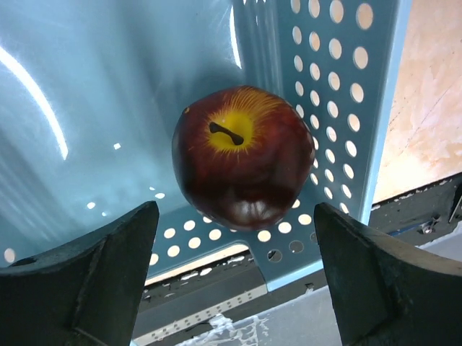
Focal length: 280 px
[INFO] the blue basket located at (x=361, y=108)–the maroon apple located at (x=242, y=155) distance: 0.055 metres
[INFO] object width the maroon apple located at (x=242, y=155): 0.069 metres
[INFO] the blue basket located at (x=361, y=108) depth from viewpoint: 0.119 metres
